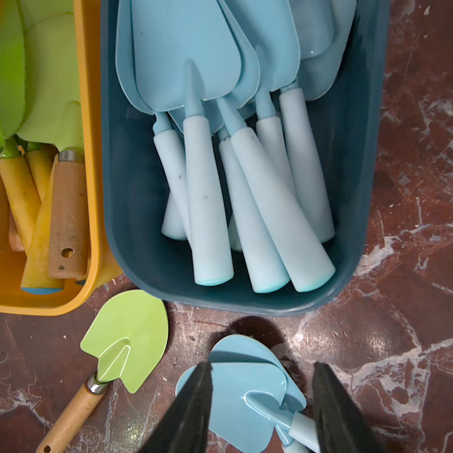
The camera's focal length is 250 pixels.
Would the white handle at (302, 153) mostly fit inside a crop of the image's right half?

yes

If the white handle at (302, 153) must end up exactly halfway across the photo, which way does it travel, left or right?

left

